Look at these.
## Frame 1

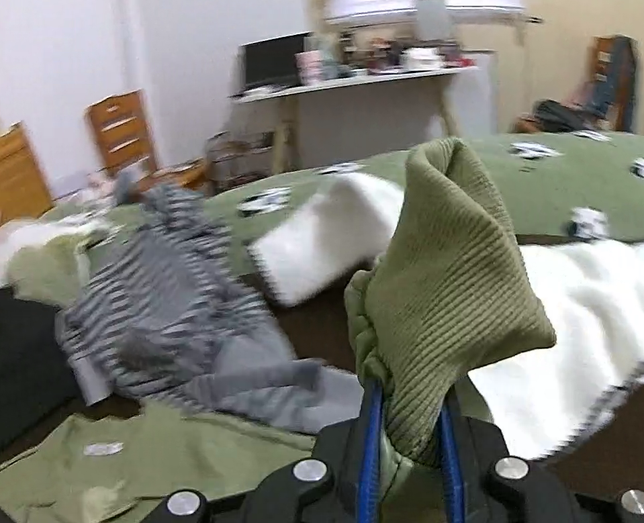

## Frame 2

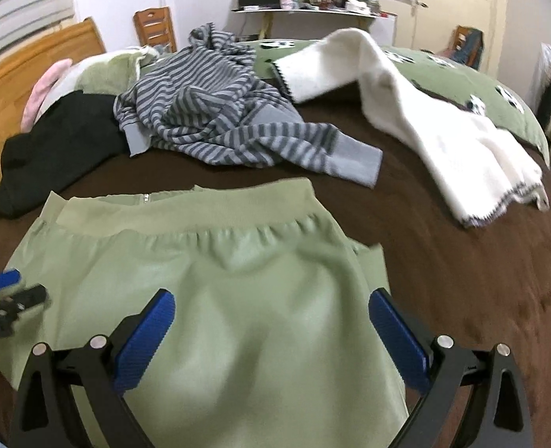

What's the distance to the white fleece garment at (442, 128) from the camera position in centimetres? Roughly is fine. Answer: 36cm, roughly.
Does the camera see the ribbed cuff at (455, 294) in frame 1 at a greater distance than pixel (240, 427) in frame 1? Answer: no
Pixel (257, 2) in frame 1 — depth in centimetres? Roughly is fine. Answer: It's about 184cm away.
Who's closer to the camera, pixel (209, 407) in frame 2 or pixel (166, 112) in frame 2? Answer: Pixel (209, 407) in frame 2 is the nearer one.
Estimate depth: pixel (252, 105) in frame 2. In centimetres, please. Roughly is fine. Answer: Looks like 39cm.
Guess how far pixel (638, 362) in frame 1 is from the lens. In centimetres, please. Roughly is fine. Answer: 36cm from the camera.
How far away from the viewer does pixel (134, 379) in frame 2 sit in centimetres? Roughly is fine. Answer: Approximately 6cm.
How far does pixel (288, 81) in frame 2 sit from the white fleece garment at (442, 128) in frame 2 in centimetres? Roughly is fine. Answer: Roughly 34cm.
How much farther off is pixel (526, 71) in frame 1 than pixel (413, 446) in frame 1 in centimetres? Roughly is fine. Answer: Roughly 167cm.
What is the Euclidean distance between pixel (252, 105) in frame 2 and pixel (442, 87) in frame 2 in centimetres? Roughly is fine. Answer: Looks like 50cm.
